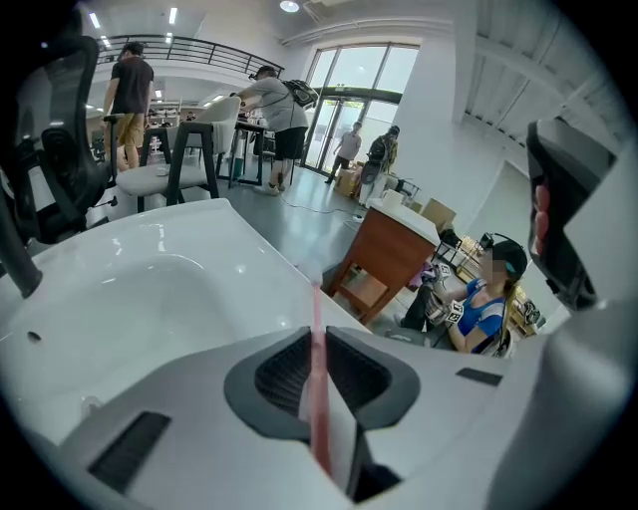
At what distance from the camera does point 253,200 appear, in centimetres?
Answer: 147.1 cm
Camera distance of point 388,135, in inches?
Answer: 78.4 in
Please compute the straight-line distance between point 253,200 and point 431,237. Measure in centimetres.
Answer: 156.2 cm
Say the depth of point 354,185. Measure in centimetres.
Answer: 278.6 cm
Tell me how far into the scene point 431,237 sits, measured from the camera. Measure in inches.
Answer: 23.5 in
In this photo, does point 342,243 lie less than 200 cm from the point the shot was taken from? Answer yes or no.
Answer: Yes
